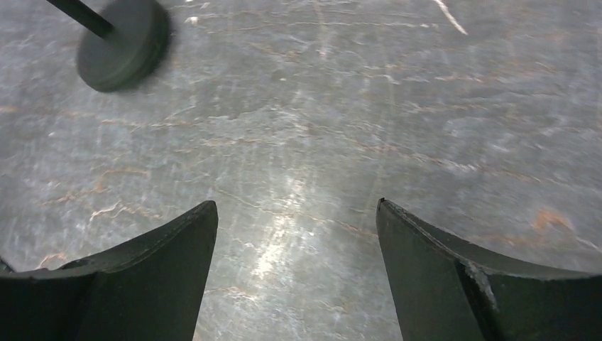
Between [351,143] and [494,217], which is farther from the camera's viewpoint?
[351,143]

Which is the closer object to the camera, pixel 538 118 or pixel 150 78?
pixel 538 118

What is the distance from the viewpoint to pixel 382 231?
138mm

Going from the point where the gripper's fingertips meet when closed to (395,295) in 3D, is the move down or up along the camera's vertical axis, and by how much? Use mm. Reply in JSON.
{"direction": "down", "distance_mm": 32}

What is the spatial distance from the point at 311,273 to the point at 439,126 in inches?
5.55

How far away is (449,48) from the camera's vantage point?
21.5 centimetres

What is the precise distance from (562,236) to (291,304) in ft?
0.60

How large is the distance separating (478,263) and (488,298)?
1.4 cm

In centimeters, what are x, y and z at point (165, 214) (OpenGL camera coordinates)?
(-12.5, -4.0, -28.5)

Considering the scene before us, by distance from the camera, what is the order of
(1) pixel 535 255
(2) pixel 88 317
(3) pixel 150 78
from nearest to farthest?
(2) pixel 88 317
(1) pixel 535 255
(3) pixel 150 78

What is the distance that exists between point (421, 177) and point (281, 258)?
0.12 m

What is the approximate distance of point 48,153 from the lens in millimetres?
354

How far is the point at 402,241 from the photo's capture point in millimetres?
111

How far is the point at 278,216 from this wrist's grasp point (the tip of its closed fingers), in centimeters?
9.9

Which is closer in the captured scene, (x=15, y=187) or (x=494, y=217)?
(x=494, y=217)

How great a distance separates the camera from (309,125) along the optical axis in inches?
9.67

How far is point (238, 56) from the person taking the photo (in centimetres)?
27.6

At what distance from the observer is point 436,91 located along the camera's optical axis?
0.21 meters

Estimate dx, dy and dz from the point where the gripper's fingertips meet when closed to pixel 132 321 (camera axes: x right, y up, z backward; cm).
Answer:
(-3.9, -1.9, 7.6)

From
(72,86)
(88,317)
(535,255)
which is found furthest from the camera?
(72,86)

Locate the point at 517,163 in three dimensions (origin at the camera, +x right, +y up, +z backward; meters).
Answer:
(0.139, 0.005, -0.194)

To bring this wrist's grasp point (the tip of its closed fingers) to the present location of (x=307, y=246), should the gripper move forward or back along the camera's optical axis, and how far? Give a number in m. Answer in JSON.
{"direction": "forward", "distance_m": 0.086}

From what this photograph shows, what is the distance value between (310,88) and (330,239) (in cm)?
12.0

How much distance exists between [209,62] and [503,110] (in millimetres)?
243

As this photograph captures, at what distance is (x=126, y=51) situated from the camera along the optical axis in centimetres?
28.9

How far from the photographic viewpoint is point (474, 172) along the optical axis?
0.20 metres

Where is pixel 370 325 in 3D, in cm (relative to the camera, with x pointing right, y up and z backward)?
(4.9, -10.7, -21.3)
